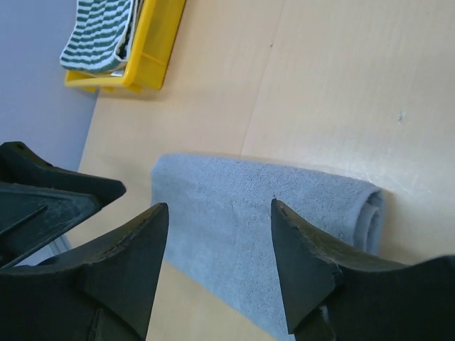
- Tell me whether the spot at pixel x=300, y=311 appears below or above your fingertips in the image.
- below
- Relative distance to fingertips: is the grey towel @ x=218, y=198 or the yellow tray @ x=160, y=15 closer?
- the grey towel
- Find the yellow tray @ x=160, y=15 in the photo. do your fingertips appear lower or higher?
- lower
